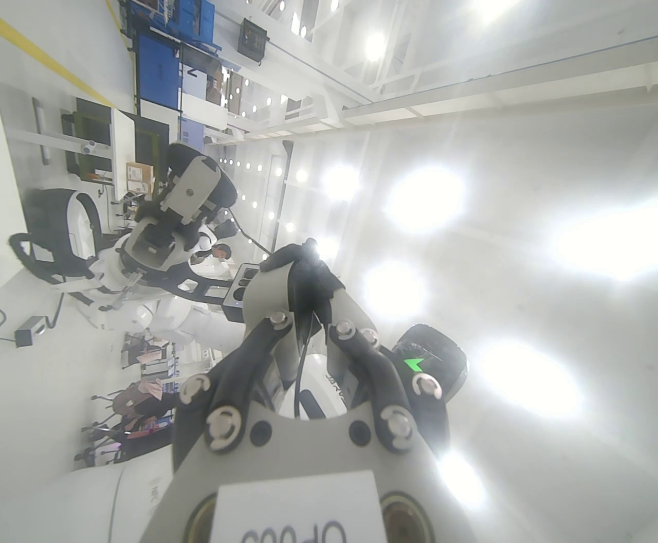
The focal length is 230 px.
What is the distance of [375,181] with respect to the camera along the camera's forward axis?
4741 mm

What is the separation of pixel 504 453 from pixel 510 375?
1.166 metres

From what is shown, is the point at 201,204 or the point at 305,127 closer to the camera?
the point at 201,204

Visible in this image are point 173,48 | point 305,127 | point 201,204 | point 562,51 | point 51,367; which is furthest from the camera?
point 305,127

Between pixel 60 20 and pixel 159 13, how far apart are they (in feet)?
7.918

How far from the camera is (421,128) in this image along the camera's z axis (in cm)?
407.4

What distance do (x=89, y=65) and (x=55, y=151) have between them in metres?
1.521

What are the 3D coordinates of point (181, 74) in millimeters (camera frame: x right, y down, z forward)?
(-2734, -3949, 4629)

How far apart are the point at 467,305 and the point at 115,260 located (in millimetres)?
4262

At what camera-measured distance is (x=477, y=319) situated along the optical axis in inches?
137.86

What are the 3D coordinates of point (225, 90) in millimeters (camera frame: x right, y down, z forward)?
(-2273, -4468, 5720)

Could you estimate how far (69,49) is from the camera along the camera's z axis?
2.210 meters

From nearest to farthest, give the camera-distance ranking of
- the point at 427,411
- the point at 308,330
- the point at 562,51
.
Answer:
the point at 427,411
the point at 308,330
the point at 562,51

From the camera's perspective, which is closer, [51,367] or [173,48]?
[51,367]

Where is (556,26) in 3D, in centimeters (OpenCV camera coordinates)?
(275.5, -278.6, 262.4)

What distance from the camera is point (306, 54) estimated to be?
170.30 inches

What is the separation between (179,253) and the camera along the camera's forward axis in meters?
0.209

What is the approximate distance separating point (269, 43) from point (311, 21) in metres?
1.573

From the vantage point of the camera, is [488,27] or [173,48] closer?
[488,27]

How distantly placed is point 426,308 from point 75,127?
16.634 feet

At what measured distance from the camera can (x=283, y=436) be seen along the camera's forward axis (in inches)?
2.40

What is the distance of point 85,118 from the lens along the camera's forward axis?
219.4 cm

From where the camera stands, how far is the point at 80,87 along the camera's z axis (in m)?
2.438
